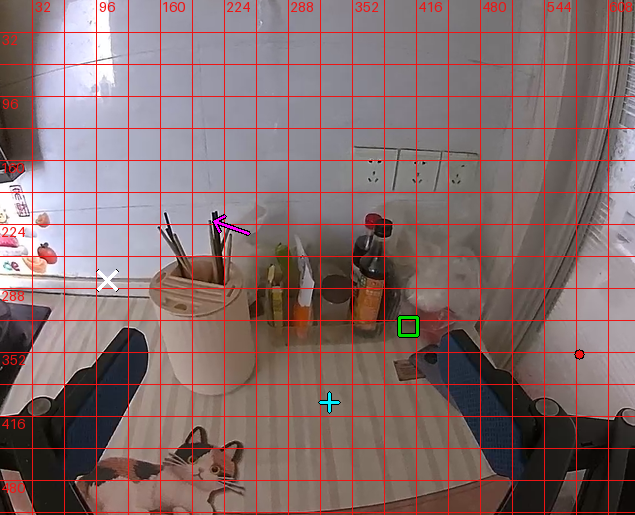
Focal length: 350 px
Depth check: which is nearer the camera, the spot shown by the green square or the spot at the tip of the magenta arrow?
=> The spot at the tip of the magenta arrow
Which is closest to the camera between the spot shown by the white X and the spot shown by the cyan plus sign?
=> The spot shown by the cyan plus sign
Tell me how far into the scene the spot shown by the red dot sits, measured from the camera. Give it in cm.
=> 52.5cm
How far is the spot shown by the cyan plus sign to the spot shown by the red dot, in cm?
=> 49.2cm
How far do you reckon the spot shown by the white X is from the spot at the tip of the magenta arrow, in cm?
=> 40.9cm
